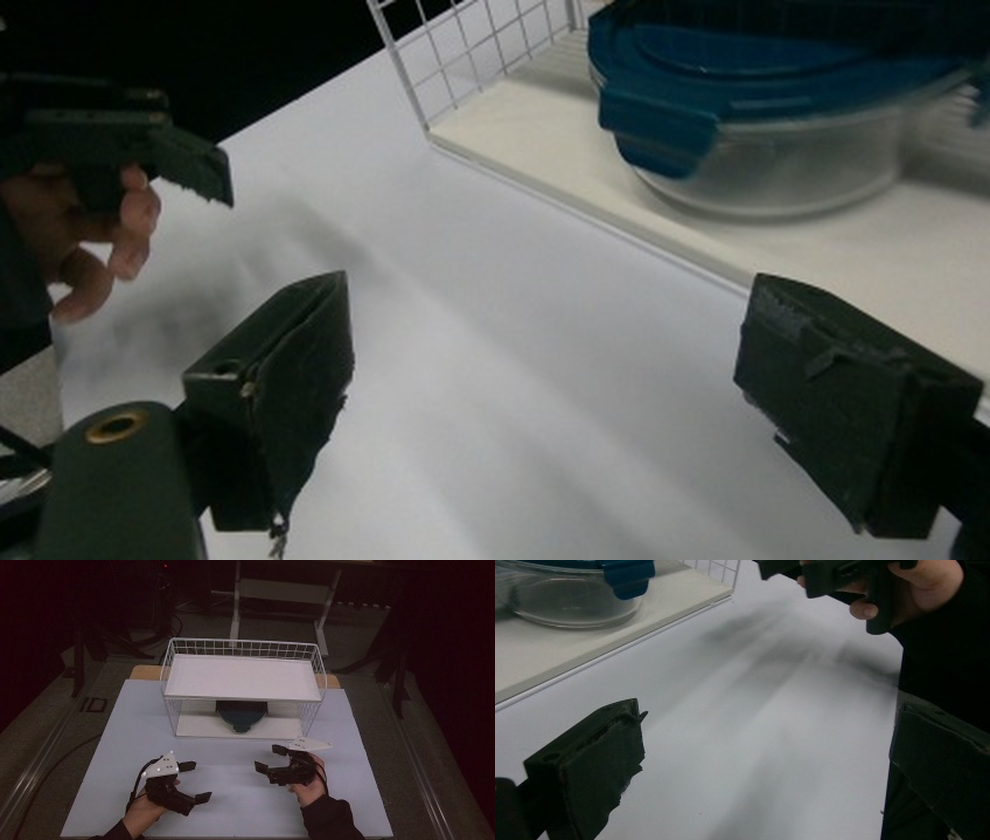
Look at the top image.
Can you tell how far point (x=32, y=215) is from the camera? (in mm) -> Around 234 mm.
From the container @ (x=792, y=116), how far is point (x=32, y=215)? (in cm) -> Around 32.1 cm.
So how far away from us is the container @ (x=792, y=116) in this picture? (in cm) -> Around 16.5 cm.
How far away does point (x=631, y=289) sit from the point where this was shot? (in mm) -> Around 231 mm.
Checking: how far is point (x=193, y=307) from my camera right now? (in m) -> Around 0.309 m.
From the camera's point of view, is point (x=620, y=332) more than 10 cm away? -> Yes.
